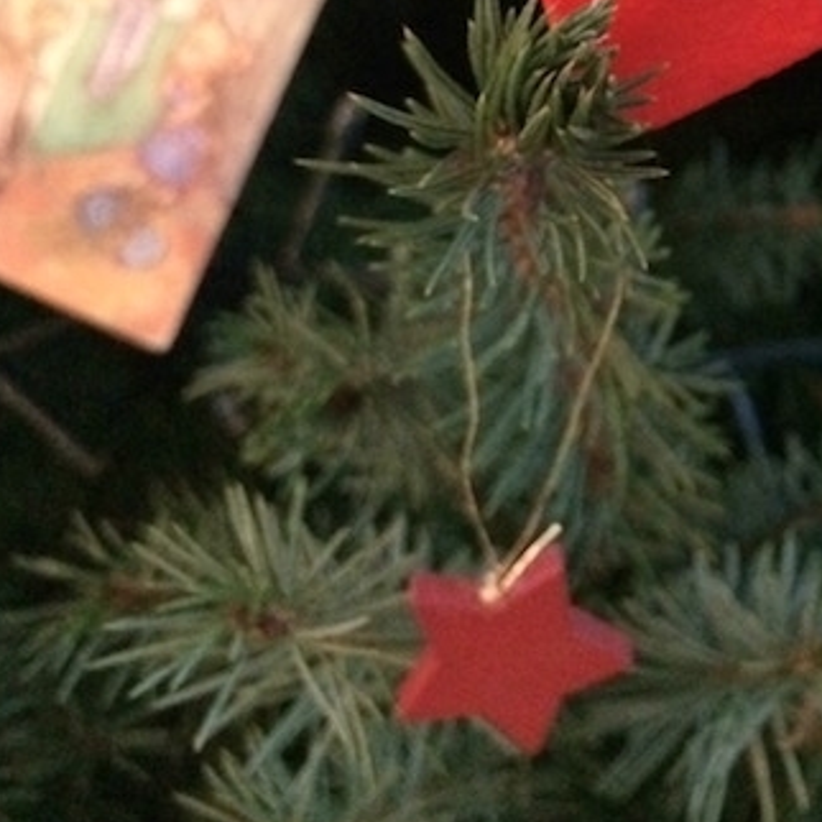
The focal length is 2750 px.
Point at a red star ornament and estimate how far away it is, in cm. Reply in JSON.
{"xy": [506, 649], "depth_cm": 42.9}
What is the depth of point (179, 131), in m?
0.506
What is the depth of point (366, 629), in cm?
45.3
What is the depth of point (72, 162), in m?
0.506
